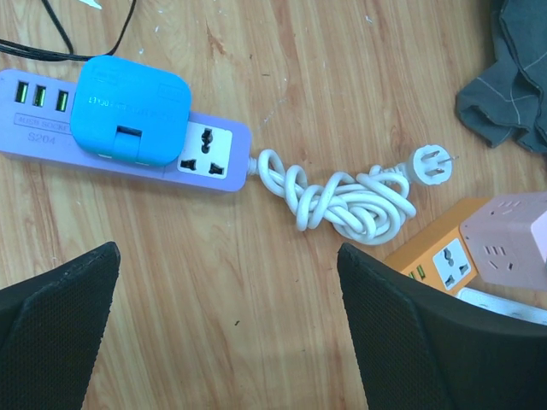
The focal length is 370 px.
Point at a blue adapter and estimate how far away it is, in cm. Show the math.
Position in the image: (132, 98)
Opposite edges: (75, 98), (187, 126)
Apparent size = √((187 - 75)² + (126 - 98)²) = 115 px
Real size ≈ 6.4 cm
Depth = focal length × real size / apparent size = 370 × 6.4 / 115 = 20.6 cm
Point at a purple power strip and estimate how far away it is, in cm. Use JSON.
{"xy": [27, 132], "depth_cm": 21.1}
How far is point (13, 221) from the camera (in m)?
0.23
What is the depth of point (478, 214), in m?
0.31
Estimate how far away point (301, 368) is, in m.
0.30
